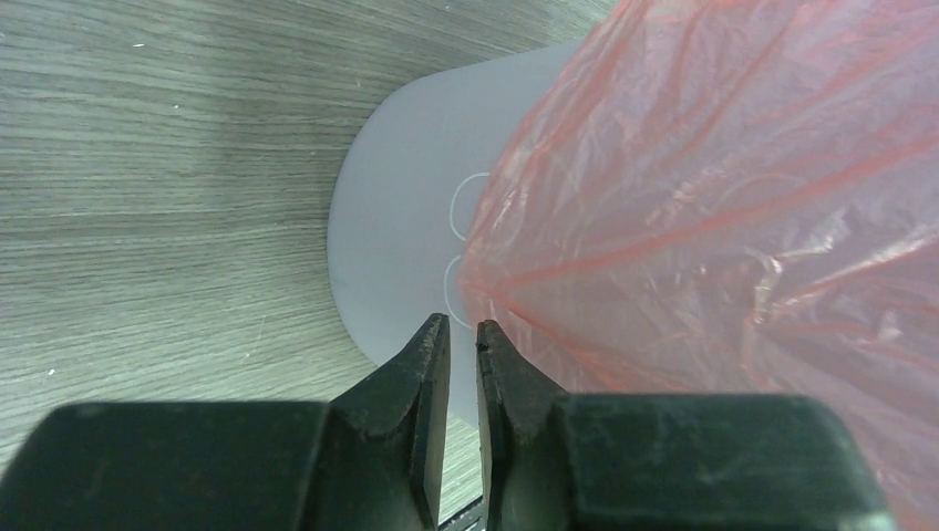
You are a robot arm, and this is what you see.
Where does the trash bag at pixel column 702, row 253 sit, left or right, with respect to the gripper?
Right

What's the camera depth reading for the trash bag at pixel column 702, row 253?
120 mm

